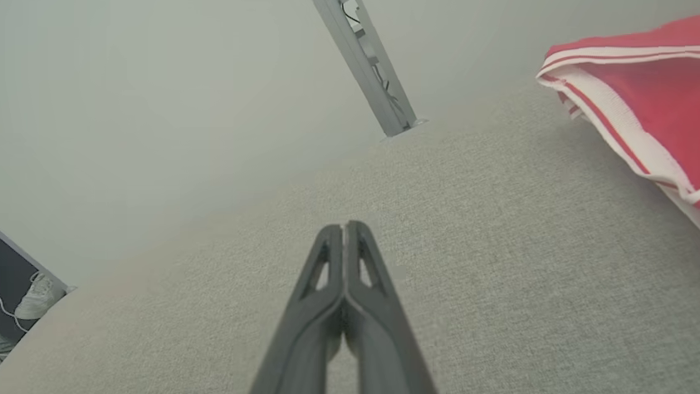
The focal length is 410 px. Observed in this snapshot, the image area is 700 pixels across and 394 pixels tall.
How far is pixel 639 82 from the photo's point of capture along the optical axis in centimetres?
24.7

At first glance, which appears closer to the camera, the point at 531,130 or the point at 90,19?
the point at 531,130

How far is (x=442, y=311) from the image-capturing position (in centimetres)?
25.0

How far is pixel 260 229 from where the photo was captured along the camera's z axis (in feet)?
1.517

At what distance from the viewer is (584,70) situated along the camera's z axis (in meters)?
0.266

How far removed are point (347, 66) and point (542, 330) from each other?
0.632 meters

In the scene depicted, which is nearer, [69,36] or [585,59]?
[585,59]

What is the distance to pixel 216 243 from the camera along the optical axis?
49.3 centimetres

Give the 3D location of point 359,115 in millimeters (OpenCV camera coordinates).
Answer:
(17, -161, 802)

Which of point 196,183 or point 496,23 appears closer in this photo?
point 496,23

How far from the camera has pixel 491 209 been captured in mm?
297

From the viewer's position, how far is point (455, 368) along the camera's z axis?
0.720ft

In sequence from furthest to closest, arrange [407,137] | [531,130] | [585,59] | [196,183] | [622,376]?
[196,183]
[407,137]
[531,130]
[585,59]
[622,376]

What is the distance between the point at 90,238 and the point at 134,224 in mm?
144

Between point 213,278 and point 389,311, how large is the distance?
1.249 ft

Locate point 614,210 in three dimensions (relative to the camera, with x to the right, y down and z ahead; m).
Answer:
(0.158, 0.008, 0.247)

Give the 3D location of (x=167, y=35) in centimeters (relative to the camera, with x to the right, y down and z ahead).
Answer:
(-33.6, -29.6, 73.6)

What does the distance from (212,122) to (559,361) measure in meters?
0.770

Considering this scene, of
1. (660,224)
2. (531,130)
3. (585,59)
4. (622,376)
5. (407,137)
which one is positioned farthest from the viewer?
(407,137)

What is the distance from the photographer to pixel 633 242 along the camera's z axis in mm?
226

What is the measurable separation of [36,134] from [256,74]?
52.2 centimetres

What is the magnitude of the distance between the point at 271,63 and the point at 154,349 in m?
0.548

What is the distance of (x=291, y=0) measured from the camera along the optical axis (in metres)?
0.697
